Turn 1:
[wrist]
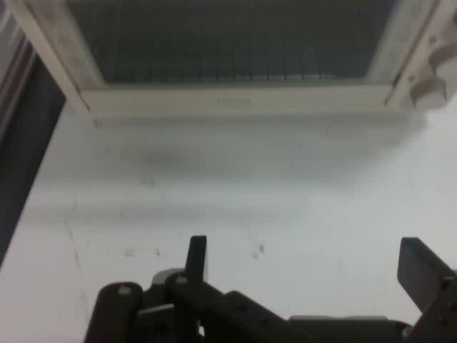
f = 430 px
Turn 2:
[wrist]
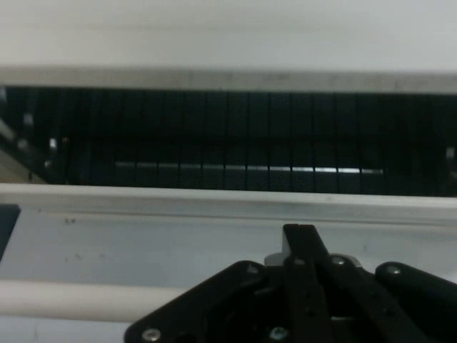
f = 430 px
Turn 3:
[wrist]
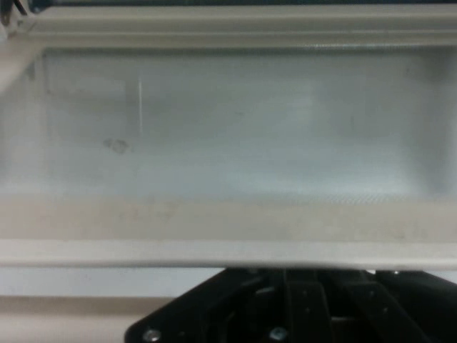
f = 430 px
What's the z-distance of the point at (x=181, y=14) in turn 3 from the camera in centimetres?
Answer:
The distance between the lens and the point at (x=181, y=14) in turn 3 is 34.0 centimeters.
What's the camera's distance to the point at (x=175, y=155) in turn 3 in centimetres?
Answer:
The point at (x=175, y=155) in turn 3 sits 33.9 centimeters from the camera.
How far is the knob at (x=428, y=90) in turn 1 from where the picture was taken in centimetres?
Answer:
The estimated depth of the knob at (x=428, y=90) in turn 1 from the camera is 51.5 centimeters.
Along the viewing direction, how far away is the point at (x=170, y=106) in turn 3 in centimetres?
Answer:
The point at (x=170, y=106) in turn 3 lies at roughly 35.3 centimeters from the camera.
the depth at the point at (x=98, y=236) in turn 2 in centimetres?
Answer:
The point at (x=98, y=236) in turn 2 lies at roughly 47.0 centimeters from the camera.
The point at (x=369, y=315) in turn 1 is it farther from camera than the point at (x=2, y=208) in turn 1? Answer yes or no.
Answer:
No
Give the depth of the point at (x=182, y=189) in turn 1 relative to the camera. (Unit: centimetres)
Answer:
From the lens, the point at (x=182, y=189) in turn 1 is about 56.3 centimeters away.
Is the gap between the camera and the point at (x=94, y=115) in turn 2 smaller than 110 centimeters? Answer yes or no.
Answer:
Yes
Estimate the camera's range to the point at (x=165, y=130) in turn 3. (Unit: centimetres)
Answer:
The point at (x=165, y=130) in turn 3 has a depth from the camera of 34.6 centimeters.
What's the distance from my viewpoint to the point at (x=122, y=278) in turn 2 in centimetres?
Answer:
The point at (x=122, y=278) in turn 2 is at a depth of 45.4 centimeters.
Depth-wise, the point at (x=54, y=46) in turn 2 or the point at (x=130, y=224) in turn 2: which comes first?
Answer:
Out of the point at (x=54, y=46) in turn 2 and the point at (x=130, y=224) in turn 2, closest to the camera is the point at (x=54, y=46) in turn 2.
